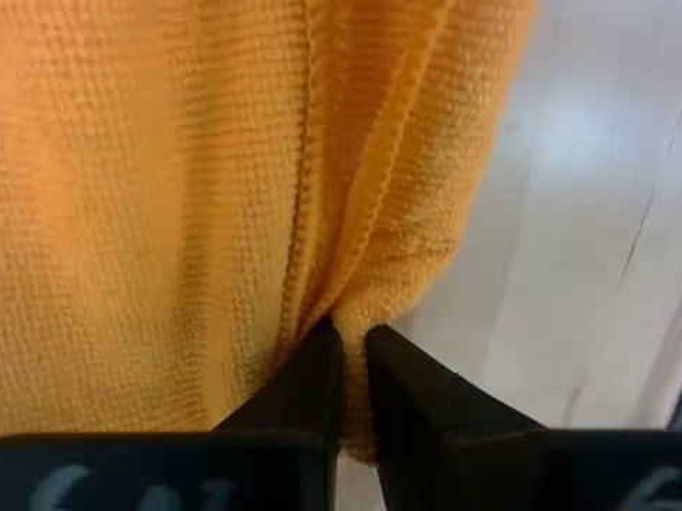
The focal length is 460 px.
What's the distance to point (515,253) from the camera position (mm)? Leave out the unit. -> 134
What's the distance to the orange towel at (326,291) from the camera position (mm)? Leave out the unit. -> 104
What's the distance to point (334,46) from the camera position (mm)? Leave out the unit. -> 91
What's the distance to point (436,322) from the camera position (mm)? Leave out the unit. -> 131
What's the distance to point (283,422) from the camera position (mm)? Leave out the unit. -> 60
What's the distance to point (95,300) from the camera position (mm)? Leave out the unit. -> 91
